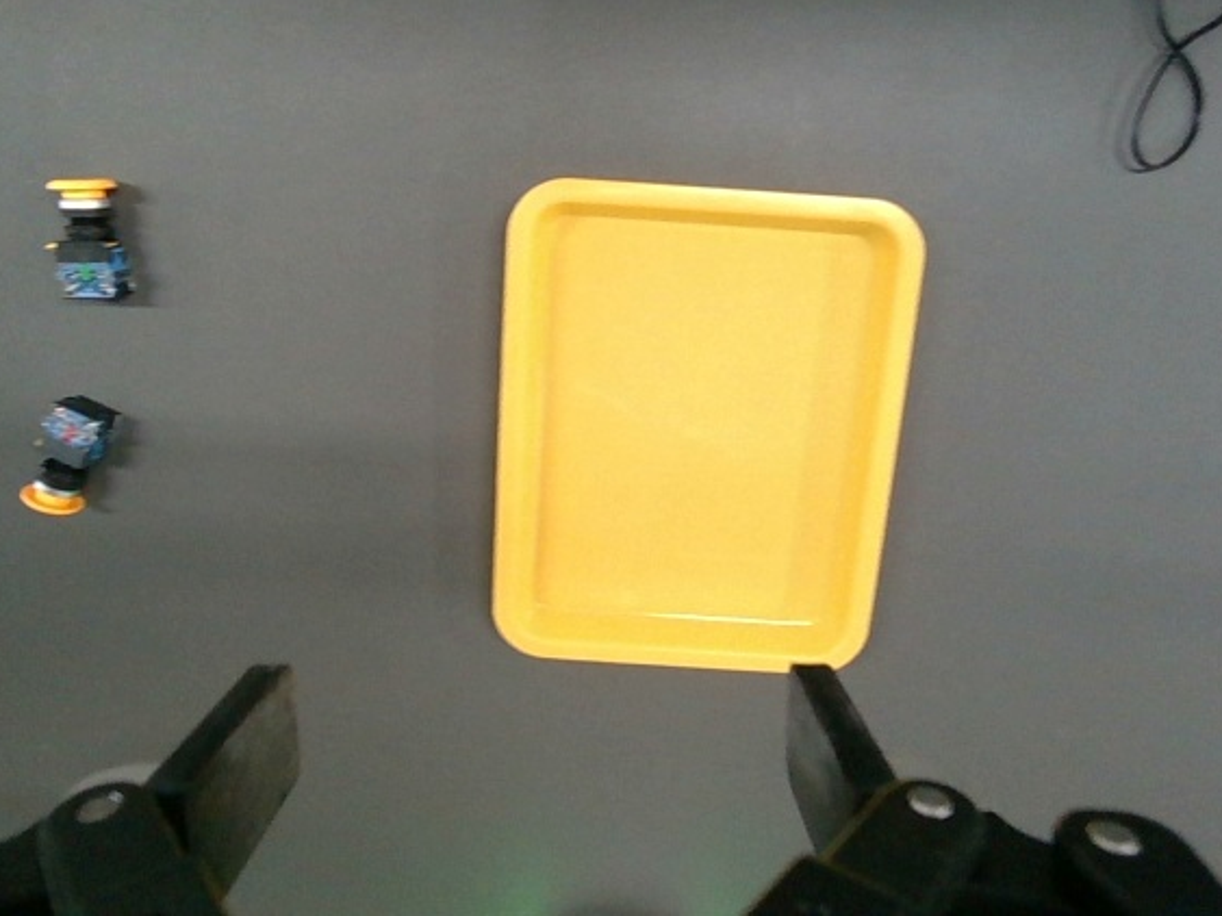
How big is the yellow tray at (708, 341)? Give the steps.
True size: about 33.2 cm
Opposite edges: (686, 664), (719, 190)
Apparent size = sqrt((719 - 686)^2 + (664 - 190)^2) = 475 px
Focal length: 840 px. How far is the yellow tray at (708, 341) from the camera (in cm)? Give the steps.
Depth = focal length * true size / apparent size = 840 * 33.2 / 475 = 58.7 cm
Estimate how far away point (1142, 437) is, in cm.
58.3
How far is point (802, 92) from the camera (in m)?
0.539
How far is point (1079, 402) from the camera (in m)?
0.579
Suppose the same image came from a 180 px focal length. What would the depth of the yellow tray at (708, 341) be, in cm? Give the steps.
Depth = focal length * true size / apparent size = 180 * 33.2 / 475 = 12.6 cm
